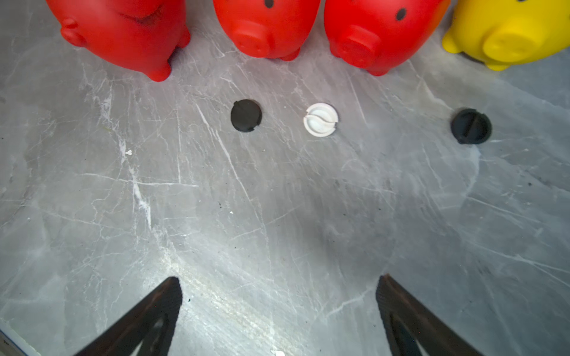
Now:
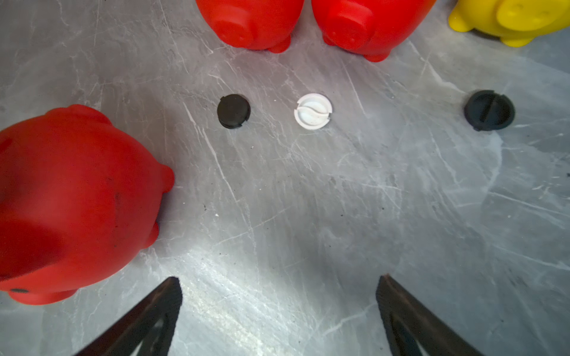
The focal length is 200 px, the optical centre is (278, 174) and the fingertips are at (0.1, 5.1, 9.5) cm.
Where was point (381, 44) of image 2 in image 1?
[385, 64]
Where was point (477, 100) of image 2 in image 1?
[462, 117]
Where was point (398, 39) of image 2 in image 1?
[399, 60]
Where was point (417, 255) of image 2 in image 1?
[406, 249]
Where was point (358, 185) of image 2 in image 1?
[359, 188]
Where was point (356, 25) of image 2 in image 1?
[365, 49]
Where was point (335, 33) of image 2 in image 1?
[345, 52]
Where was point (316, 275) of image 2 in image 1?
[321, 266]
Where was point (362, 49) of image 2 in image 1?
[367, 67]
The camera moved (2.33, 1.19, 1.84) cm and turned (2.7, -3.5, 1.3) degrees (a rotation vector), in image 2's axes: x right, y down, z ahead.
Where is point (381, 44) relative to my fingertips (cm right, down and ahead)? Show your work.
Match in image 1: (385, 64)
Lens distortion: small
With the camera's turn undone = (385, 64) rotated by (-2.7, 3.5, -1.3) degrees = (396, 70)
Shift in y = 70 - 44 = 26 px
Pixels from centre = 70 - 174 = -104 px
Depth = (focal length * move down - pixels from centre * move ahead) / shift = (200 * 1.19 - (-104) * 1.84) / 26 = (238 - (-191.36)) / 26 = 429.36 / 26 = 16.5 cm
Right of the camera ~ 8.5 cm
Down from the camera ~ -10.0 cm
From the fingertips = (right, down, depth) - fingertips = (8.5, -10.0, 16.5) - (0.1, 5.1, 9.5) = (8.4, -15.1, 7.0) cm
Would closing now pinch that exact spot? no
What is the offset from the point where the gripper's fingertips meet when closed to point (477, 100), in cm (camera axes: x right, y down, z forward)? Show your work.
Match in image 1: (462, 117)
Lens distortion: small
With the camera's turn undone = (462, 117) rotated by (-2.7, 3.5, -1.3) degrees = (482, 119)
Shift in y = 119 - 100 = 19 px
Pixels from centre = 119 - 174 = -55 px
Depth = (focal length * move down - pixels from centre * move ahead) / shift = (200 * 1.19 - (-55) * 1.84) / 19 = (238 - (-101.2)) / 19 = 339.2 / 19 = 17.9 cm
Right of the camera ~ 17.9 cm
Down from the camera ~ -6.1 cm
From the fingertips = (right, down, depth) - fingertips = (17.9, -6.1, 17.9) - (0.1, 5.1, 9.5) = (17.8, -11.2, 8.4) cm
Would closing now pinch that exact spot? no
